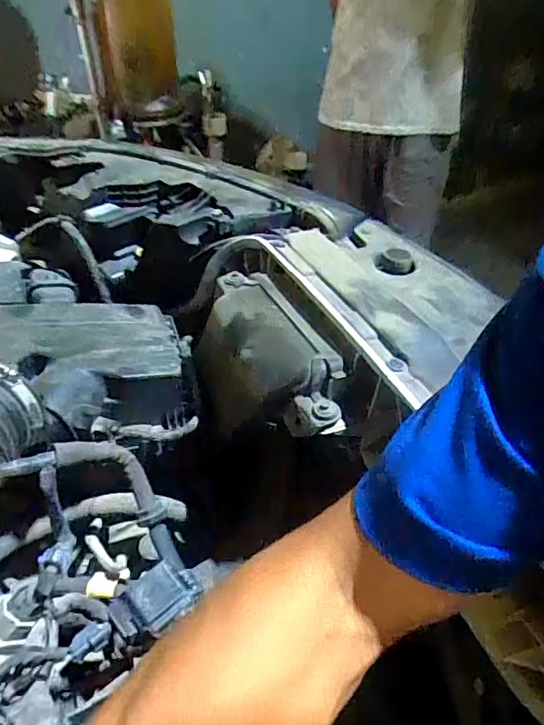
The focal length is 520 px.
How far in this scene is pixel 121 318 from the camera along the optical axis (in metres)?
0.65

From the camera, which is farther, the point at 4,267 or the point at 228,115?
the point at 228,115

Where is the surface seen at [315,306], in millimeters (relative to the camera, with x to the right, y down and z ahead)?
(42, -55, 508)

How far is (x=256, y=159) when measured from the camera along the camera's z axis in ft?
6.70

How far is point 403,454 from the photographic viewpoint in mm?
252

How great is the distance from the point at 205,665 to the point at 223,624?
19 mm

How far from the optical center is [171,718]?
0.774 feet

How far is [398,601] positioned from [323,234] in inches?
19.24

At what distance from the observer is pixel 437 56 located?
127.9 cm

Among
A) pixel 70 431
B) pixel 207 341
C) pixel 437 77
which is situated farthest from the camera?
pixel 437 77

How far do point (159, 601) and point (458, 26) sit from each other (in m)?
1.51

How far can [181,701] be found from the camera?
238 millimetres

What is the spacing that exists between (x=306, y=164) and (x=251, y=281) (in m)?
1.83

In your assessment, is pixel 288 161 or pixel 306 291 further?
pixel 288 161

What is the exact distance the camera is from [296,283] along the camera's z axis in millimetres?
542

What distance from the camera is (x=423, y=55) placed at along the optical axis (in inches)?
48.56

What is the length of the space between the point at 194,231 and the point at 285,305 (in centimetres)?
22.2

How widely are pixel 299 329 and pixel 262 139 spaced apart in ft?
5.38

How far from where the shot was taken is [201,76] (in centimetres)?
132.5

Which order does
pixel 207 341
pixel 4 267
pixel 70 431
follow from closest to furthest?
1. pixel 70 431
2. pixel 207 341
3. pixel 4 267

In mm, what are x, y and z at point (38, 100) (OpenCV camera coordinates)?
(-676, -759, 1499)

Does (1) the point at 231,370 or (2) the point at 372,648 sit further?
(1) the point at 231,370

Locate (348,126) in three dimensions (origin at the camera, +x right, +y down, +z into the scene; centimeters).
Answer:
(24.0, -74.6, 163.3)
